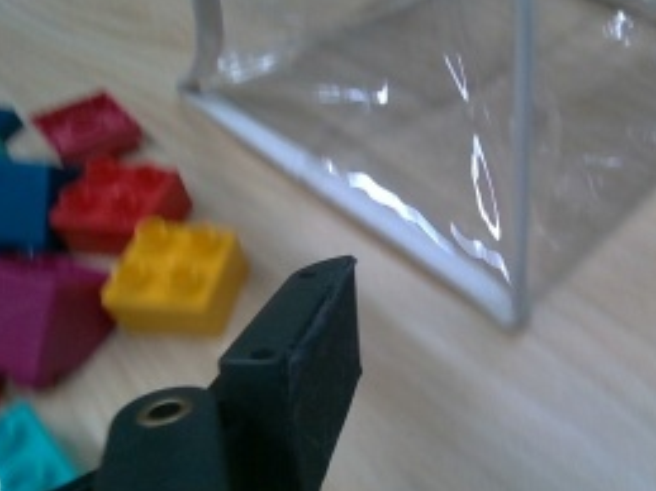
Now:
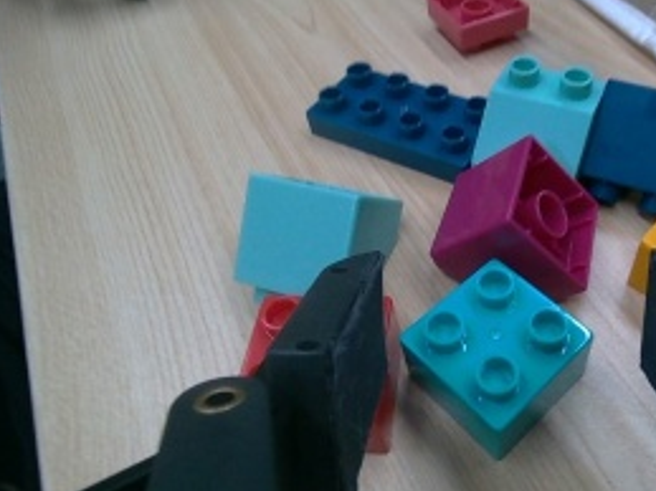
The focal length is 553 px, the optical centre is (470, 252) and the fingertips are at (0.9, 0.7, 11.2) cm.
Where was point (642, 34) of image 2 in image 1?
[294, 166]
